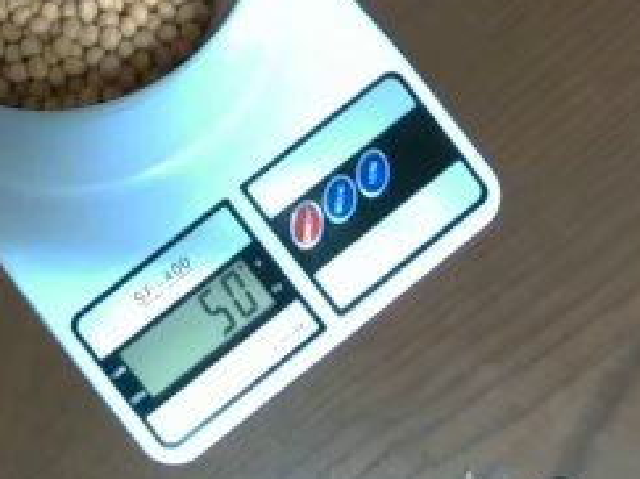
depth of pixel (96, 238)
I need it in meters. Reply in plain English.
In this image, the depth of pixel (96, 238) is roughly 0.28 meters.
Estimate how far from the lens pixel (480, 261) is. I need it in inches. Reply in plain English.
In this image, the depth of pixel (480, 261) is roughly 13 inches.
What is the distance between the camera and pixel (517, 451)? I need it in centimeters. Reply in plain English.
The z-distance from the camera to pixel (517, 451) is 31 centimeters.
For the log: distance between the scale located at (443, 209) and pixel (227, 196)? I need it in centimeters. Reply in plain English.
The distance separating the scale located at (443, 209) and pixel (227, 196) is roughly 7 centimeters.
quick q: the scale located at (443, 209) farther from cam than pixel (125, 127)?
Yep.
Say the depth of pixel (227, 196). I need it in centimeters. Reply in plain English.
Measured from the camera, pixel (227, 196) is 29 centimeters away.
